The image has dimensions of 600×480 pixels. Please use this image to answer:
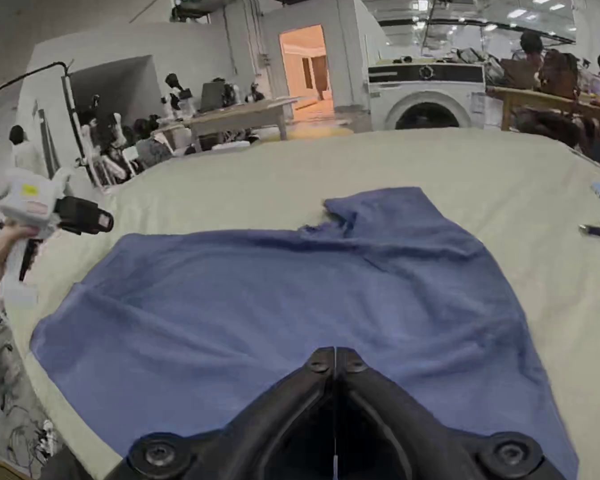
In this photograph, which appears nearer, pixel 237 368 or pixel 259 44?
pixel 237 368

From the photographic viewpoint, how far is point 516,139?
591mm

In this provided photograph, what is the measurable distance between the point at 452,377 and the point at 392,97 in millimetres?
1244

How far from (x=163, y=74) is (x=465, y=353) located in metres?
5.593

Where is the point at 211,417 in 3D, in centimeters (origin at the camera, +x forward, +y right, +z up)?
(14.9, -6.8, -12.7)

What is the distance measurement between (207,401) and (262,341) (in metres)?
0.068

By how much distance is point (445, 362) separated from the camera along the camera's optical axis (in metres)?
0.144

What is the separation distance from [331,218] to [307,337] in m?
0.210

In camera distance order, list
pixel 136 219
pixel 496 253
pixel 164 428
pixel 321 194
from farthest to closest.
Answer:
pixel 136 219
pixel 321 194
pixel 496 253
pixel 164 428

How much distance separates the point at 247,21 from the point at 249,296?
6.670m

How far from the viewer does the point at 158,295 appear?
11.22 inches

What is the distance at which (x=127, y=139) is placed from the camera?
277.4cm

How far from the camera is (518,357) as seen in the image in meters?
0.127

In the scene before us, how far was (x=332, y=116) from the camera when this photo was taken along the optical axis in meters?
5.164

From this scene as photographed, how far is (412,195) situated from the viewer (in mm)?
335

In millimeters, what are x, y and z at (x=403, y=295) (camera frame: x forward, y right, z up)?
(208, 90, -50)

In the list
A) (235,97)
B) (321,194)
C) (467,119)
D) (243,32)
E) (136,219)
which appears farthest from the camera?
(243,32)

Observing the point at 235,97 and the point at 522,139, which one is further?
the point at 235,97

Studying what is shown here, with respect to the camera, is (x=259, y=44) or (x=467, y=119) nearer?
(x=467, y=119)

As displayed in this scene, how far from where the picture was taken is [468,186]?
14.55 inches

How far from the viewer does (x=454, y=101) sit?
92.5cm

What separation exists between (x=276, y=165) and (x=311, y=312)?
0.542 m

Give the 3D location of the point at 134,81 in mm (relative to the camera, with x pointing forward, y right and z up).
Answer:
(3838, -3490, 3156)
